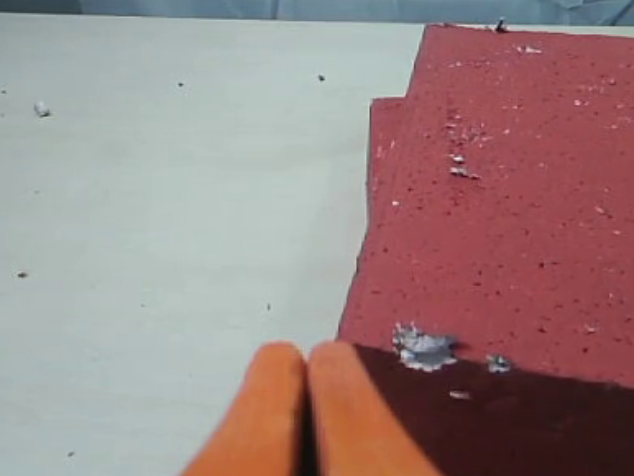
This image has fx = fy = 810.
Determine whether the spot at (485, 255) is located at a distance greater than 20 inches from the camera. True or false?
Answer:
False.
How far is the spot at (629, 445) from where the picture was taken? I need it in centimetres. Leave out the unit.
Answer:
23.5
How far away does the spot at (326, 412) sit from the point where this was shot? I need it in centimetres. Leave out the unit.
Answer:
9.4
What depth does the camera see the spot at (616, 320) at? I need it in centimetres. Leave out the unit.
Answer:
24.3
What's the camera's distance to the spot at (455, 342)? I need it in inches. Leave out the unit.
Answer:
9.3
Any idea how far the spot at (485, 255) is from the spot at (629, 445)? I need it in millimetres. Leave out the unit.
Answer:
70
